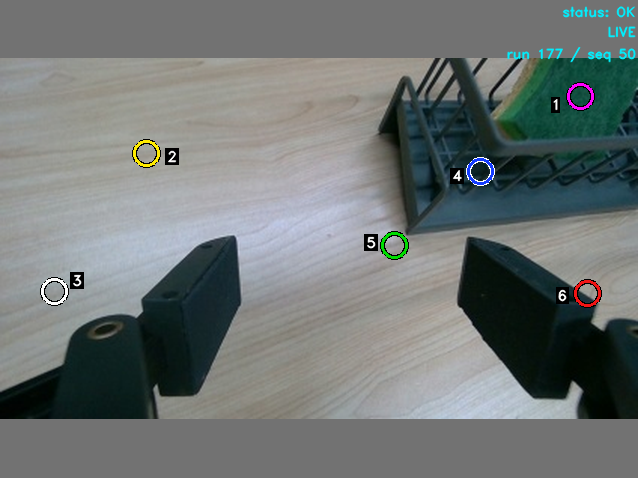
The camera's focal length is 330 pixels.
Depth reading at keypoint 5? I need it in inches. 9 inches.
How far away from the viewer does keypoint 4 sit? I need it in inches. 9 inches.
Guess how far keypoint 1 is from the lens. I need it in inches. 7 inches.
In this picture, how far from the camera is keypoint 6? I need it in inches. 10 inches.
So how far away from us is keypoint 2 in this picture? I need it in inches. 9 inches.
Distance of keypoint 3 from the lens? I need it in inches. 7 inches.
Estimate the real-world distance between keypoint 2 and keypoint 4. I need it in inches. 9 inches.
